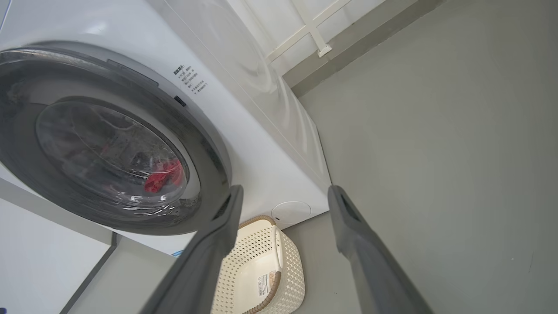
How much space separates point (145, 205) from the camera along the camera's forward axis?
1.874 ft

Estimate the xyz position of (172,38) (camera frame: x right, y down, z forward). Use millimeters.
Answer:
(-150, -197, 301)

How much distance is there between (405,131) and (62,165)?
35.15 inches

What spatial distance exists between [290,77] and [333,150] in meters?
0.683

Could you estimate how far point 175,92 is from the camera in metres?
0.374

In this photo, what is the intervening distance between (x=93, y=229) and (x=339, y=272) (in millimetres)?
1999

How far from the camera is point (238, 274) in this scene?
69.5cm

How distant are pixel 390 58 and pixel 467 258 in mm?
827

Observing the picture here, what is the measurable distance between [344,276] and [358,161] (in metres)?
0.344

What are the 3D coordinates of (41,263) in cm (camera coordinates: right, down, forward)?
(-169.9, 63.0, 146.0)

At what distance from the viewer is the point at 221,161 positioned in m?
0.402

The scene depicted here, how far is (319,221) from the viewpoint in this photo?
2.068 feet

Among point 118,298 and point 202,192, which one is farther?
point 118,298

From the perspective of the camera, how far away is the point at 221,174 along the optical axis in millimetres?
423

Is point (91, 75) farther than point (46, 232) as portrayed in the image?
No

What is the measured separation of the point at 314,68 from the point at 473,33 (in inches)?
25.25

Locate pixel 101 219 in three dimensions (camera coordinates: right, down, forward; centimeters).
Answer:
(-46.7, 11.6, 55.8)

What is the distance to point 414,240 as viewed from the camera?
0.451 meters

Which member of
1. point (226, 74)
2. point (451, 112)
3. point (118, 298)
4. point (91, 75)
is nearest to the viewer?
point (91, 75)

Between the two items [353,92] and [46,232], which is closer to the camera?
[353,92]

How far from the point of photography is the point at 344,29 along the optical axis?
118.4cm

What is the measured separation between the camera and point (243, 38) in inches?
22.63

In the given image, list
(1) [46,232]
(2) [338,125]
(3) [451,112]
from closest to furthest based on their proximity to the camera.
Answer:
(3) [451,112], (2) [338,125], (1) [46,232]
